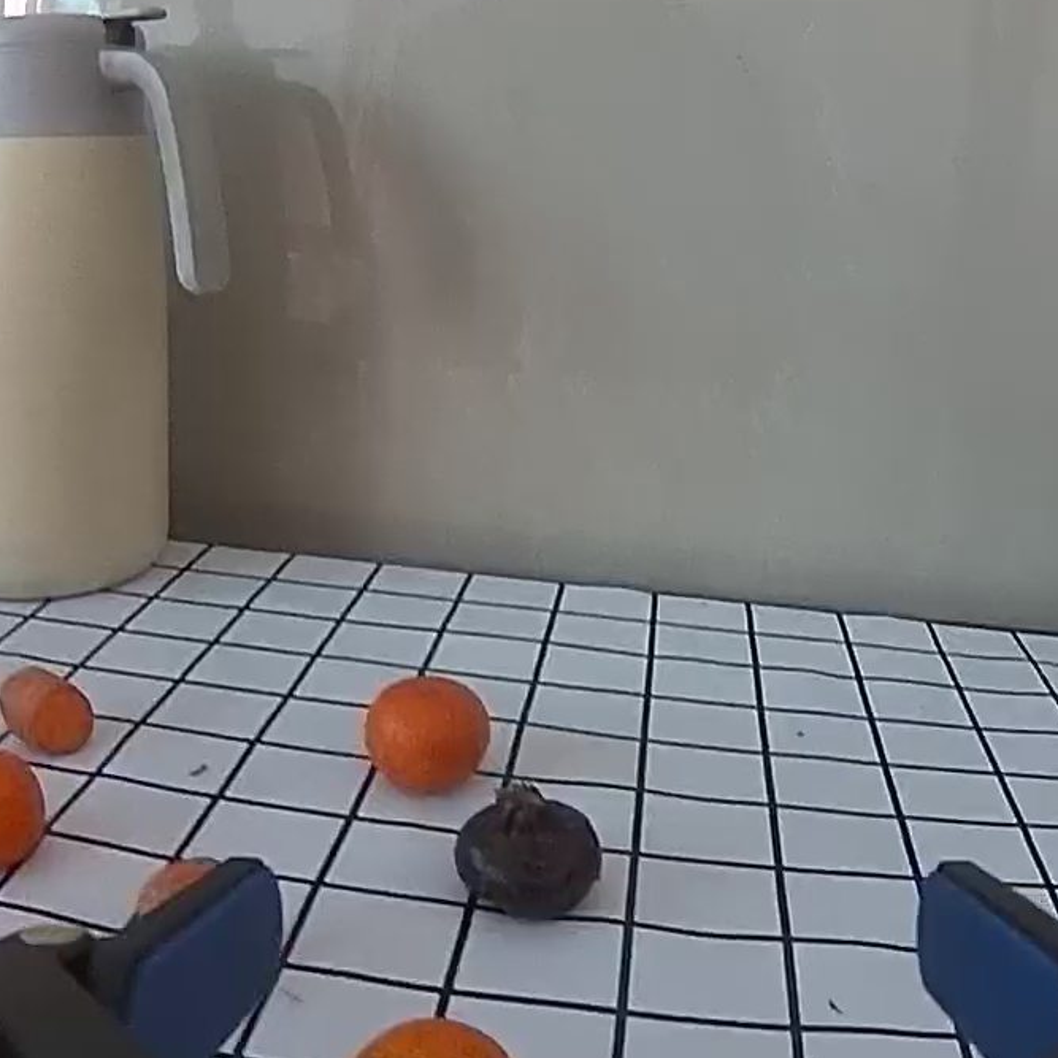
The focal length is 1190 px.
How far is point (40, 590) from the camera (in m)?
0.528
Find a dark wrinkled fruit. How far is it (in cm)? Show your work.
Pixel: (524, 854)
Endpoints: (467, 822), (591, 886)
Size in the image = √((591 − 467)² + (886 − 822)²) = 140 px
Real size ≈ 4.2 cm
Depth = focal length × real size ÷ size in the image = 1190 × 4.2 ÷ 140 = 35.7 cm
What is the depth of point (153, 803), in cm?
38.6
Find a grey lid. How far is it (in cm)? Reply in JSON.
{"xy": [30, 73], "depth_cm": 45.3}
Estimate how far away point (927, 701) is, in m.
0.527
